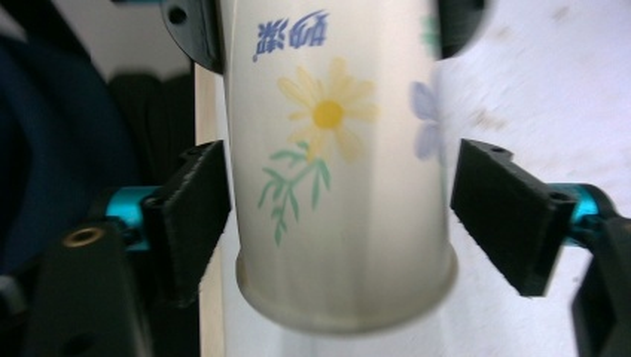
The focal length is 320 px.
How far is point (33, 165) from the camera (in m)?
0.212
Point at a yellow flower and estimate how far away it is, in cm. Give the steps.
Position in the image: (332, 101)
Edge pixels: (291, 120), (373, 104)
Span in the image = √((373 - 291)² + (120 - 104)²) = 84 px
Real span ≈ 2.0 cm
Depth = focal length · real span / span in the image = 320 · 2.0 / 84 = 7.6 cm
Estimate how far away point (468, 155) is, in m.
0.102
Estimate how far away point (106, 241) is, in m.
0.065
